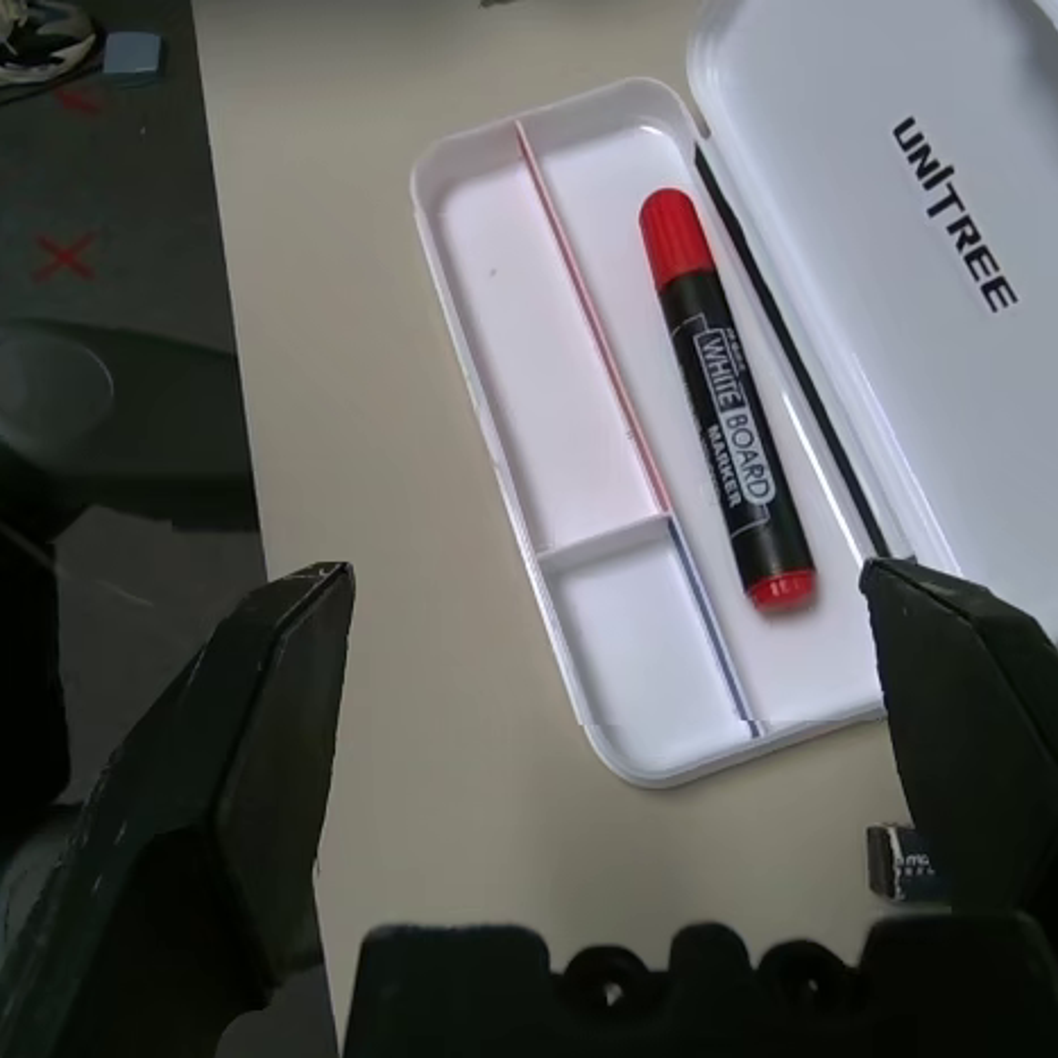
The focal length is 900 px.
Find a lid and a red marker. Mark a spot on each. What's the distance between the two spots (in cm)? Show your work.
Lid: pixel (1029, 304), depth ≈ 18.9 cm
Red marker: pixel (766, 533), depth ≈ 22.0 cm
Difference across the image ≈ 6.8 cm
Depth difference = 22.0 - 18.9 = 3.1 cm
Straight-line distance = sqrt(difference across the image^2 + depth difference^2) = sqrt(6.8^2 + 3.1^2) = 7.5 cm
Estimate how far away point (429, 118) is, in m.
0.287
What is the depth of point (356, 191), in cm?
28.0
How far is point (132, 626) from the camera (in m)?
1.046
